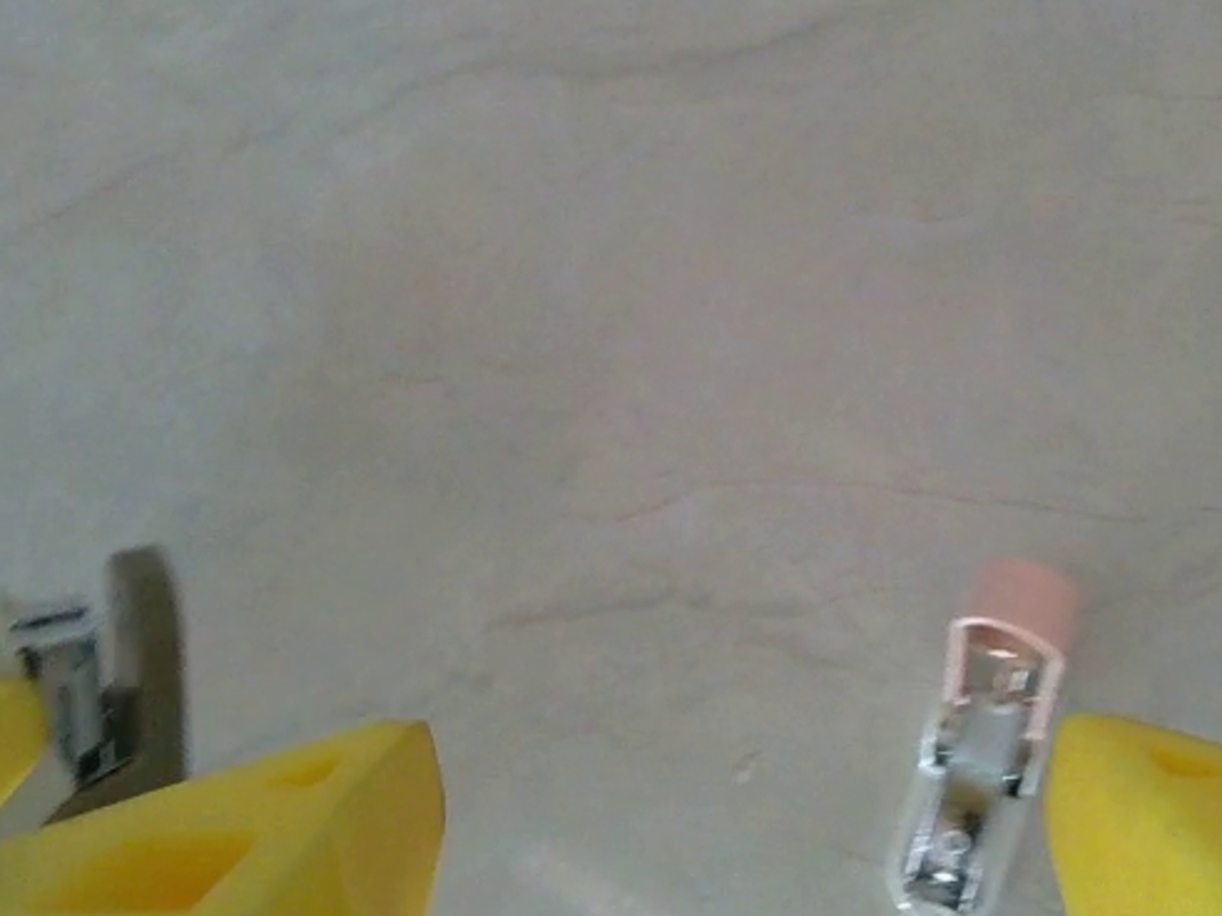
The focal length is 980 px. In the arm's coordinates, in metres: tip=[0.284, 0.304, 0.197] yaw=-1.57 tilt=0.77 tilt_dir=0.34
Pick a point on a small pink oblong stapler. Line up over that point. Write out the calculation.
Small pink oblong stapler: at (989, 760)
Spot straight below the gripper: (945, 699)
Error right in the picture ≈ 0.009 m
Error up in the picture ≈ -0.016 m
Picture right, in the arm's axes = (cos(yaw), sin(yaw)) = (cos(-1.57), sin(-1.57)) = (0.001, -1.000)
Picture up, in the arm's axes = (-sin(yaw), cos(yaw)) = (1.000, 0.001)
Move = error right × picture right + error up × picture up = 0.009 × (0.001, -1.000) + (-0.016) × (1.000, 0.001) = (-0.016, -0.009) m
New position = tip + move = (0.284, 0.304) + (-0.016, -0.009) = (0.268, 0.295) m
Distance to move = √((-0.016)² + (-0.009)²) = 0.018 m
Lined up to begin with (within 0.02 m)? 0.018 < 0.02, so yes
